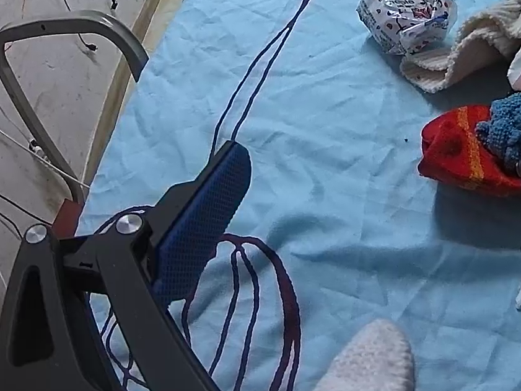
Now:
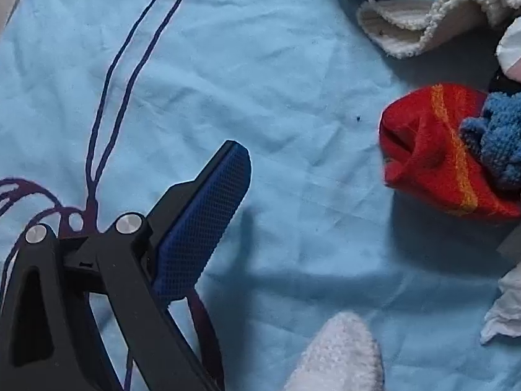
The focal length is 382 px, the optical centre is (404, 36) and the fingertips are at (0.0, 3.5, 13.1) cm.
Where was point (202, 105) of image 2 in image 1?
[289, 143]
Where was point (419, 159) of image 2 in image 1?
[435, 147]
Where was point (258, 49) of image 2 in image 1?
[328, 102]
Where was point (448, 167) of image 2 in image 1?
[463, 156]
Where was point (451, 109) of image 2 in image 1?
[472, 121]
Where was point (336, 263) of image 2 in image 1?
[391, 240]
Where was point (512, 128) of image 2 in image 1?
[505, 119]
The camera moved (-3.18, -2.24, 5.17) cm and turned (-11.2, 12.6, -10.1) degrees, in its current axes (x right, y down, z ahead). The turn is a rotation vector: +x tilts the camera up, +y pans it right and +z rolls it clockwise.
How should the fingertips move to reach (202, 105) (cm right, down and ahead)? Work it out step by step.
Same point in image 1: (289, 143)
Lens distortion: large, but it has little effect on this depth
Without the rotation = (289, 143) rotated by (11.2, -12.6, 10.1) degrees = (183, 42)
Parallax in y = 42 − 105 = -63 px
Pixels from centre = 42 − 36 = 6 px
Depth = (focal length × move down − pixels from centre × move ahead) / parallax = (382 × (-2.24) − 6 × 5.17) / (-63) = (-855.68 − 31.02) / (-63) = -886.7 / (-63) = 14.1 cm
Right of the camera ≈ -8.4 cm
Down from the camera ≈ 2.9 cm
From the fingertips = (right, down, depth) − fingertips = (-8.4, 2.9, 14.1) − (0.0, 3.5, 13.1) = (-8.4, -0.6, 1.0) cm
Is that point where the fingertips would close? no
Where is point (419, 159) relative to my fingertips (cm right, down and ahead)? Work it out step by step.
Same point in image 1: (435, 147)
Lens distortion: small
Without the rotation = (435, 147) rotated by (11.2, -12.6, 10.1) degrees = (338, 67)
Parallax in y = 67 − 159 = -92 px
Pixels from centre = 67 − 36 = 31 px
Depth = (focal length × move down − pixels from centre × move ahead) / parallax = (382 × (-2.24) − 31 × 5.17) / (-92) = (-855.68 − 160.27) / (-92) = -1015.95 / (-92) = 11.0 cm
Right of the camera = (x − centre x) × depth / focal length = (419 − 404) × 11.0 / 382 = 0.4 cm
Down from the camera = (y − centre y) × depth / focal length = (159 − 36) × 11.0 / 382 = 3.5 cm
From the fingertips = (right, down, depth) − fingertips = (0.4, 3.5, 11.0) − (0.0, 3.5, 13.1) = (0.4, 0.0, -2.1) cm
Is that point where the fingertips would close? yes
